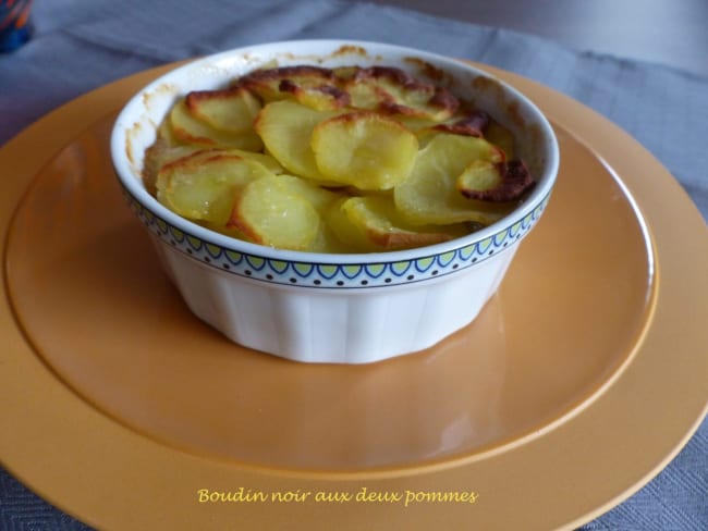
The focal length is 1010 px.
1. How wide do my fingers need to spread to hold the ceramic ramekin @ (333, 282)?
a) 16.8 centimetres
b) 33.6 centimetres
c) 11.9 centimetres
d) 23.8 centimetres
c) 11.9 centimetres
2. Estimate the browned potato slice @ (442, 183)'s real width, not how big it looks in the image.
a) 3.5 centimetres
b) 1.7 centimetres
a) 3.5 centimetres
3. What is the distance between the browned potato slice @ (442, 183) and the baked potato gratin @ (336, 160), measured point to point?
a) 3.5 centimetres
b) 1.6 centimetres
a) 3.5 centimetres
